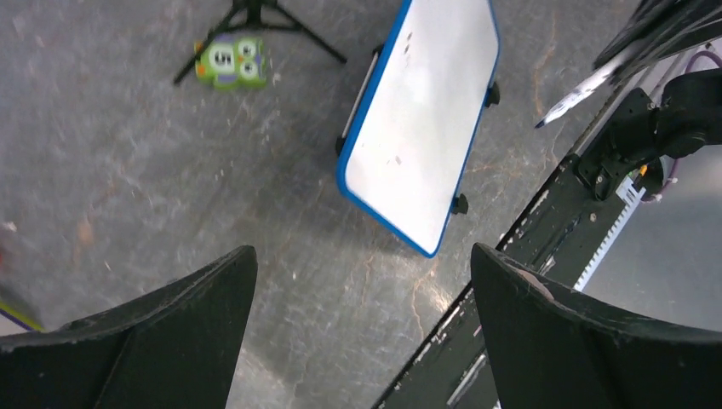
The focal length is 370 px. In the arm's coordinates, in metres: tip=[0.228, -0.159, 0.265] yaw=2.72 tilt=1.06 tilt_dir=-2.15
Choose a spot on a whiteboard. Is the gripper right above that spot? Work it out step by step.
Whiteboard: pixel (409, 138)
Going straight down, the gripper lands at: (300, 259)
Offset right in the picture ~ 0.082 m
Offset up in the picture ~ 0.103 m
Picture right, in the arm's axes = (cos(yaw), sin(yaw)) = (cos(2.72), sin(2.72)) = (-0.912, 0.409)
Picture up, in the arm's axes = (-sin(yaw), cos(yaw)) = (-0.409, -0.912)
Move = offset right * picture right + offset up * picture up = 0.082 * (-0.912, 0.409) + 0.103 * (-0.409, -0.912) = (-0.117, -0.060) m
Goal = tip + move = (0.228, -0.159) + (-0.117, -0.060) = (0.111, -0.219) m
Length of the move = sqrt((-0.117)**2 + (-0.060)**2) = 0.131 m
Lined up (within 0.02 m)? 0.131 >= 0.02, so no
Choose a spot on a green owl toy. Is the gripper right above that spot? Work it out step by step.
Green owl toy: pixel (232, 63)
Going straight down, the gripper lands at: (300, 259)
Offset right in the picture ~ -0.077 m
Offset up in the picture ~ 0.202 m
Picture right, in the arm's axes = (cos(yaw), sin(yaw)) = (cos(2.72), sin(2.72)) = (-0.912, 0.409)
Picture up, in the arm's axes = (-sin(yaw), cos(yaw)) = (-0.409, -0.912)
Move = offset right * picture right + offset up * picture up = -0.077 * (-0.912, 0.409) + 0.202 * (-0.409, -0.912) = (-0.012, -0.216) m
Goal = tip + move = (0.228, -0.159) + (-0.012, -0.216) = (0.216, -0.375) m
Length of the move = sqrt((-0.012)**2 + (-0.216)**2) = 0.216 m
Lined up (within 0.02 m)? 0.216 >= 0.02, so no
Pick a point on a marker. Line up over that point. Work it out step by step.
Marker: pixel (603, 74)
Going straight down, the gripper lands at: (300, 259)
Offset right in the picture ~ 0.169 m
Offset up in the picture ~ 0.113 m
Picture right, in the arm's axes = (cos(yaw), sin(yaw)) = (cos(2.72), sin(2.72)) = (-0.912, 0.409)
Picture up, in the arm's axes = (-sin(yaw), cos(yaw)) = (-0.409, -0.912)
Move = offset right * picture right + offset up * picture up = 0.169 * (-0.912, 0.409) + 0.113 * (-0.409, -0.912) = (-0.200, -0.034) m
Goal = tip + move = (0.228, -0.159) + (-0.200, -0.034) = (0.028, -0.193) m
Length of the move = sqrt((-0.200)**2 + (-0.034)**2) = 0.203 m
Lined up already (within 0.02 m)? 0.203 >= 0.02, so no
